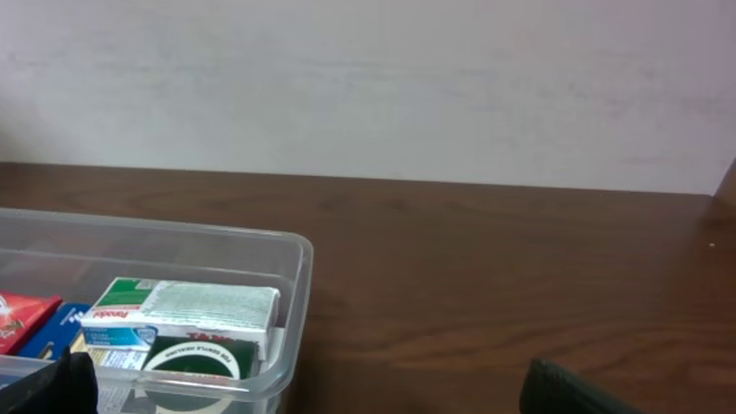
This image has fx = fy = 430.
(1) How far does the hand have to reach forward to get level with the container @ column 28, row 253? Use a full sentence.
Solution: Measured along the approach axis, the fingertips are short of the container @ column 28, row 253 by 206 mm.
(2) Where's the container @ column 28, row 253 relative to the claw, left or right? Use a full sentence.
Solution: To reach the container @ column 28, row 253, the hand has to go left.
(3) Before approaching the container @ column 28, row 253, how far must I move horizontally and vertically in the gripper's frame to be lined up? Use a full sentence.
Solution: In the end effector's frame, pointing the fingers straight at the container @ column 28, row 253 calls for a shift of 207 mm to the left and 72 mm down.
